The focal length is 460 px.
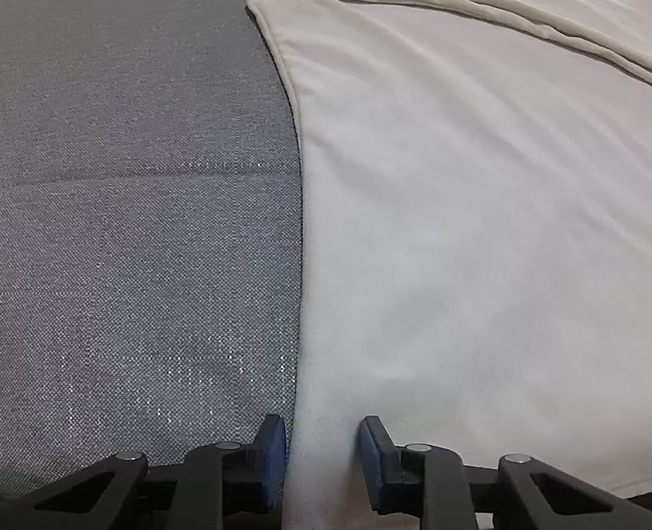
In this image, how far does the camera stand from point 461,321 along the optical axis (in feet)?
0.609

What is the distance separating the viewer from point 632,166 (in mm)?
261

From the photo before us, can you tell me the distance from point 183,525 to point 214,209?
0.482ft

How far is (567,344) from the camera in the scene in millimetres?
190

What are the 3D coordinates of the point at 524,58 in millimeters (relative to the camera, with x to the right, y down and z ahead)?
(141, -152, 283)

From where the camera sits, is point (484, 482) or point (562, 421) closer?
point (484, 482)

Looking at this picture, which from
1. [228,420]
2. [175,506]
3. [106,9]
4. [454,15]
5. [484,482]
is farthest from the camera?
[454,15]

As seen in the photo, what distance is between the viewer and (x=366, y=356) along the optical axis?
6.81 inches

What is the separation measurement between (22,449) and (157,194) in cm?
12.2

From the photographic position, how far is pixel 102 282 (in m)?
0.170

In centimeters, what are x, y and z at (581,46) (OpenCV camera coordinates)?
(21.3, -19.1, 31.1)

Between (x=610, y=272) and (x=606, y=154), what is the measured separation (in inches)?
3.73

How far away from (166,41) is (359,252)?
0.566ft

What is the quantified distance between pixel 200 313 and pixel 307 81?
13.7cm

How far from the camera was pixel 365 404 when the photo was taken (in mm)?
161

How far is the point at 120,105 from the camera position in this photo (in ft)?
0.688

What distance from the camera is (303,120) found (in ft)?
0.719

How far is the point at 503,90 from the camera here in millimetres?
259

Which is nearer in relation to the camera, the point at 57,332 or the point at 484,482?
the point at 484,482

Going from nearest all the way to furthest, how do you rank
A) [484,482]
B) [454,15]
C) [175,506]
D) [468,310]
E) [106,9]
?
[175,506], [484,482], [468,310], [106,9], [454,15]

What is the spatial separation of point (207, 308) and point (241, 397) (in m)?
0.037

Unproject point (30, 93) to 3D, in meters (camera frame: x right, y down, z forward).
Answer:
(-0.165, -0.102, 0.206)
